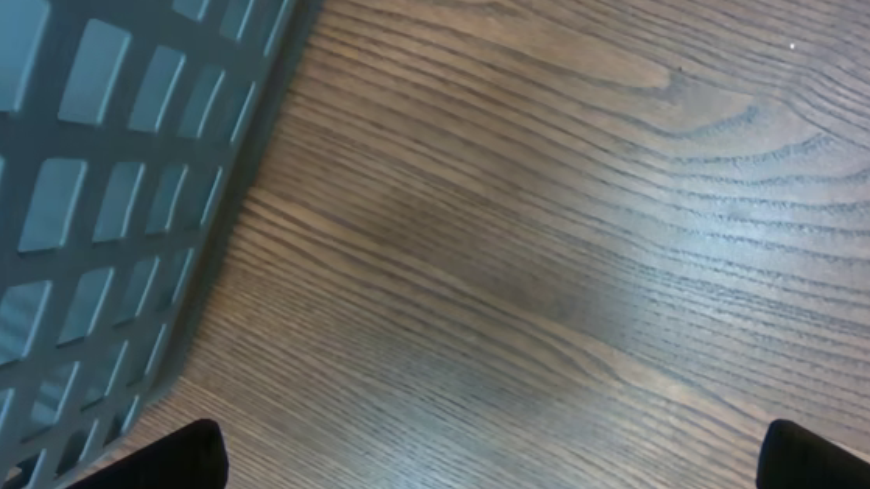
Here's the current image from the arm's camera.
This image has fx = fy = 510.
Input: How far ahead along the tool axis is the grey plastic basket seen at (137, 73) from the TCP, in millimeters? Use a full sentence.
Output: In the pointing direction, the distance still to close between the jaws and the grey plastic basket seen at (137, 73) is 80 millimeters.
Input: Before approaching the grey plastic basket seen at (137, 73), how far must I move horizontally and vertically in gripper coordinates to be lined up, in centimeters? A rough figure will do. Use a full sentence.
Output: In the tool frame, pointing the fingers straight at the grey plastic basket seen at (137, 73) calls for a shift of 10 centimeters left and 6 centimeters up.
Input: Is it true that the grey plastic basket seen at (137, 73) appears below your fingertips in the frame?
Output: No.
